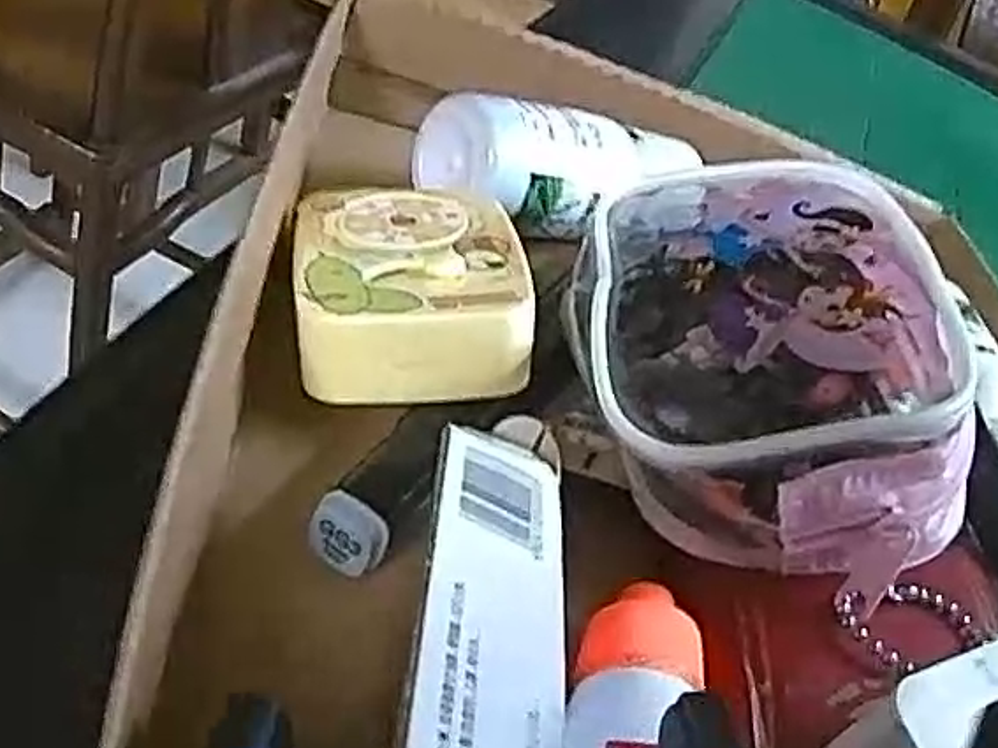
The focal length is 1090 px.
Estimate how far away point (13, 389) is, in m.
1.217
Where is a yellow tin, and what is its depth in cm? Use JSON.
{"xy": [414, 294], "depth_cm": 19.7}
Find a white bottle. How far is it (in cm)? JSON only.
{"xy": [534, 154], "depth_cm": 24.6}
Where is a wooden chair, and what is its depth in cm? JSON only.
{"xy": [129, 30], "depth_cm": 75.5}
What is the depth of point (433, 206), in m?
0.232
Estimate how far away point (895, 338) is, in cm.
18.1
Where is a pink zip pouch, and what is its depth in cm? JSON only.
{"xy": [780, 347], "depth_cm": 18.6}
